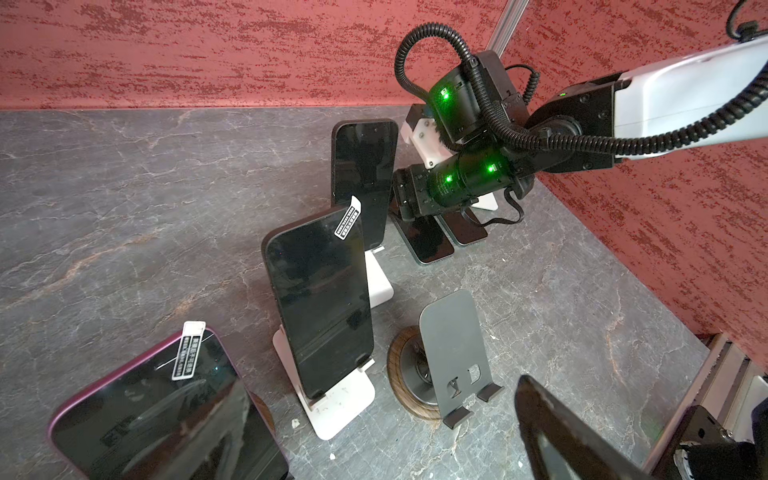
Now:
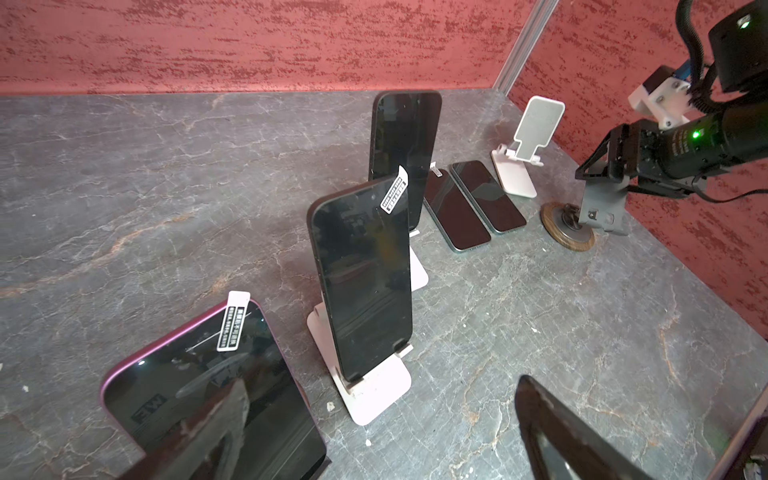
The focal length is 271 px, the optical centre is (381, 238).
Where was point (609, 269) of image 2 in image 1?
[562, 276]
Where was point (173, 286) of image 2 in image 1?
[133, 310]
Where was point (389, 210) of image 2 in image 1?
[343, 237]
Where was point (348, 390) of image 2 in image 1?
[310, 407]
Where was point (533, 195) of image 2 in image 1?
[494, 207]
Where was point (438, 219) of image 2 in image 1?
[404, 234]
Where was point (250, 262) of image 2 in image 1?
[215, 282]
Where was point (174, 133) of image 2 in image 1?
[136, 150]
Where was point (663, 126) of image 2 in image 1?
moved
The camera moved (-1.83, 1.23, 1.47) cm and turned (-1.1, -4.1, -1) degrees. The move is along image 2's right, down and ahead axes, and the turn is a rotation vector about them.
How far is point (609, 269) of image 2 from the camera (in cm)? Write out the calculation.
In image 1: (562, 276)
Lens distortion: small
Corrected for the turn = (562, 276) rotated by (1.1, 4.1, 1) degrees = (590, 276)
Parallax in x = 590 - 609 = -19 px
Pixels from centre = 590 - 381 = 209 px
Depth = (focal length * move right - pixels from centre * move ahead) / parallax = (271 * (-1.83) - 209 * 1.47) / (-19) = (-495.93 - 307.23) / (-19) = -803.16 / (-19) = 42.3 cm
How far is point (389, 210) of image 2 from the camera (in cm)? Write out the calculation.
In image 1: (343, 237)
Lens distortion: small
Corrected for the turn = (343, 237) rotated by (1.1, 4.1, 1) degrees = (363, 231)
Parallax in x = 363 - 389 = -26 px
Pixels from centre = 363 - 381 = -18 px
Depth = (focal length * move right - pixels from centre * move ahead) / parallax = (271 * (-1.83) - (-18) * 1.47) / (-26) = (-495.93 - (-26.46)) / (-26) = -469.47 / (-26) = 18.1 cm
